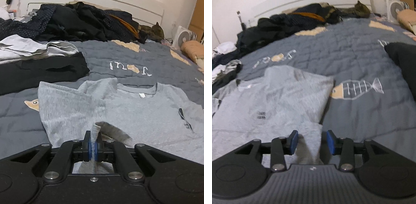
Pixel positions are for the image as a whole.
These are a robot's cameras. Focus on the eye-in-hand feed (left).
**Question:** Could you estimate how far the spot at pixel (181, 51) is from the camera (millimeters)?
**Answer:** Roughly 1651 millimeters

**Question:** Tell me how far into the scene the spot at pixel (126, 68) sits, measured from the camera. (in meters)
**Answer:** Roughly 0.556 meters

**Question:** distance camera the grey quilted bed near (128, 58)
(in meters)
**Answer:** Roughly 0.666 meters

